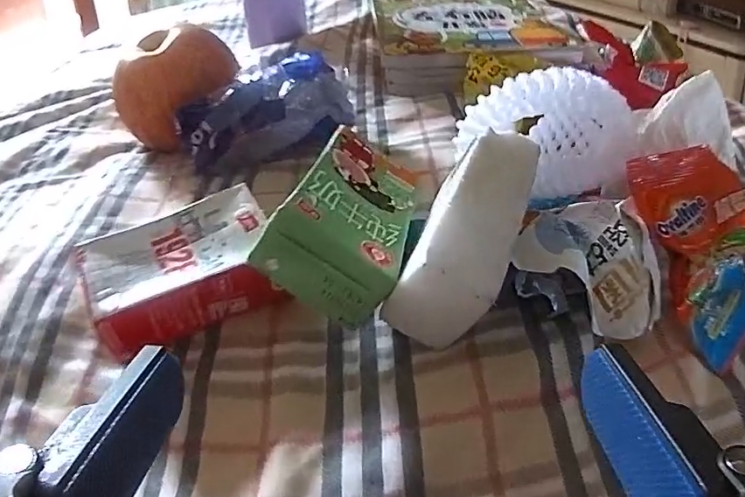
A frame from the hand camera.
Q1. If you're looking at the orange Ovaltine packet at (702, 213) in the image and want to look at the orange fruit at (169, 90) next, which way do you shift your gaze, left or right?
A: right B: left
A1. B

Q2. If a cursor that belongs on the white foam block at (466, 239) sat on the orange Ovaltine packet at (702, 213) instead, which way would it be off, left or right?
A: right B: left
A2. A

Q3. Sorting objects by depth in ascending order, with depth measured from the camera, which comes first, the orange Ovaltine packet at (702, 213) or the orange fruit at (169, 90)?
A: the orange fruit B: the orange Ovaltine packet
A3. B

